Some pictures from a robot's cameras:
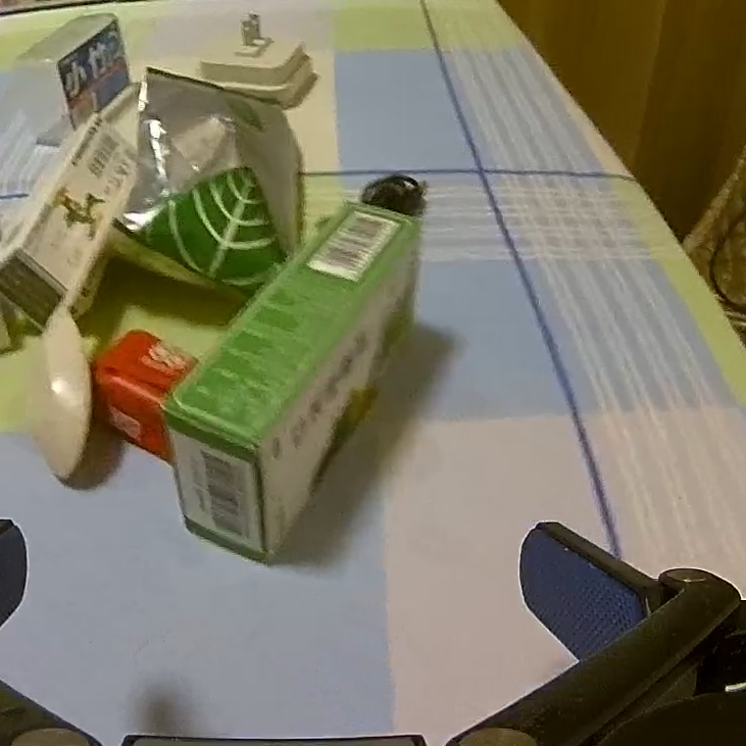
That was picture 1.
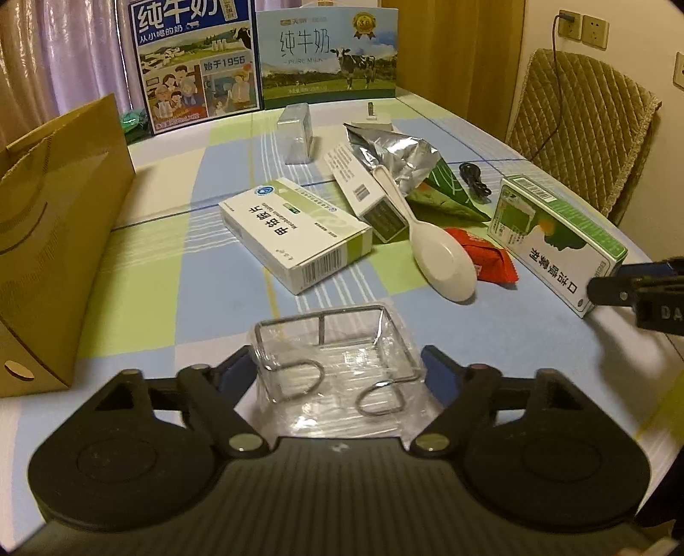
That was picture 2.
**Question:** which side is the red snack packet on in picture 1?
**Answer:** left

